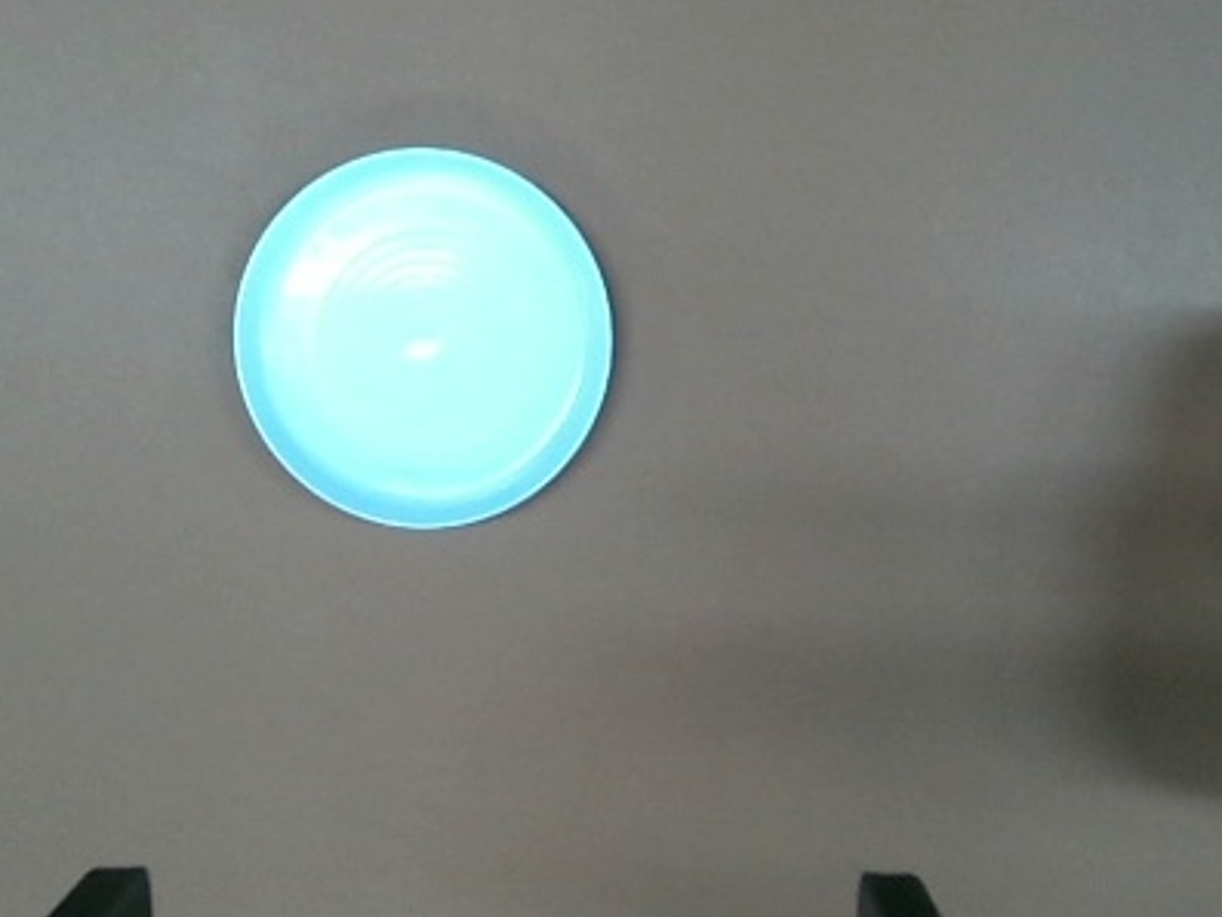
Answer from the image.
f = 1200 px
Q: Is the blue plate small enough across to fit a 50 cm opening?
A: yes
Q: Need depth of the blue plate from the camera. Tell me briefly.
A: 59.6 cm.
